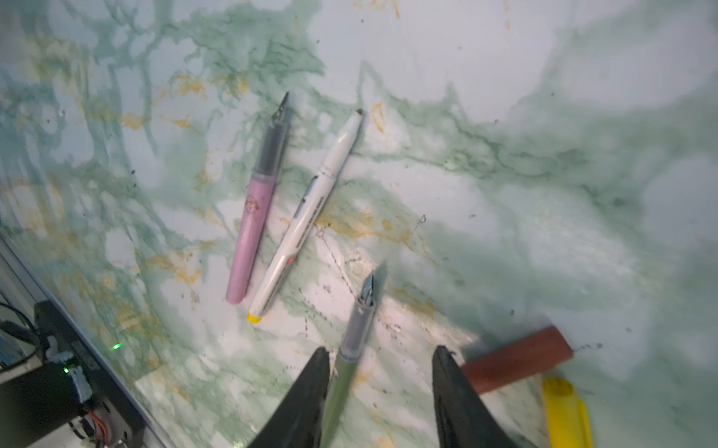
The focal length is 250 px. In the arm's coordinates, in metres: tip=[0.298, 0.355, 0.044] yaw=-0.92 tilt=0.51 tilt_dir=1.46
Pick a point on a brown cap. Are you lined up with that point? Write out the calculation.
Brown cap: pixel (516, 360)
Going straight down, the gripper lands at: (399, 320)
Gap right in the picture ≈ 0.050 m
Gap up in the picture ≈ -0.004 m
Picture right, in the arm's axes = (cos(yaw), sin(yaw)) = (cos(-0.92), sin(-0.92)) = (0.606, -0.796)
Picture up, in the arm's axes = (-sin(yaw), cos(yaw)) = (0.796, 0.606)
Move = gap right * picture right + gap up * picture up = 0.050 * (0.606, -0.796) + (-0.004) * (0.796, 0.606) = (0.027, -0.042) m
Target = tip + move = (0.298, 0.355) + (0.027, -0.042) = (0.325, 0.313) m
Distance to move = sqrt(0.027^2 + (-0.042)^2) = 0.050 m
Lined up (within 0.02 m)? 0.050 >= 0.02, so no
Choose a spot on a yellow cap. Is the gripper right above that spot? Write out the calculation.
Yellow cap: pixel (565, 411)
Going straight down, the gripper lands at: (399, 320)
Gap right in the picture ≈ 0.066 m
Gap up in the picture ≈ -0.016 m
Picture right, in the arm's axes = (cos(yaw), sin(yaw)) = (cos(-0.92), sin(-0.92)) = (0.606, -0.796)
Picture up, in the arm's axes = (-sin(yaw), cos(yaw)) = (0.796, 0.606)
Move = gap right * picture right + gap up * picture up = 0.066 * (0.606, -0.796) + (-0.016) * (0.796, 0.606) = (0.027, -0.062) m
Target = tip + move = (0.298, 0.355) + (0.027, -0.062) = (0.325, 0.293) m
Distance to move = sqrt(0.027^2 + (-0.062)^2) = 0.068 m
Lined up (within 0.02 m)? 0.068 >= 0.02, so no
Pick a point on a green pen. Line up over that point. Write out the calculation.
Green pen: pixel (357, 329)
Going straight down, the gripper lands at: (399, 320)
Gap right in the picture ≈ -0.020 m
Gap up in the picture ≈ -0.007 m
Picture right, in the arm's axes = (cos(yaw), sin(yaw)) = (cos(-0.92), sin(-0.92)) = (0.606, -0.796)
Picture up, in the arm's axes = (-sin(yaw), cos(yaw)) = (0.796, 0.606)
Move = gap right * picture right + gap up * picture up = -0.020 * (0.606, -0.796) + (-0.007) * (0.796, 0.606) = (-0.018, 0.012) m
Target = tip + move = (0.298, 0.355) + (-0.018, 0.012) = (0.280, 0.367) m
Distance to move = sqrt((-0.018)^2 + 0.012^2) = 0.022 m
Lined up before moving (within 0.02 m)? 0.022 >= 0.02, so no
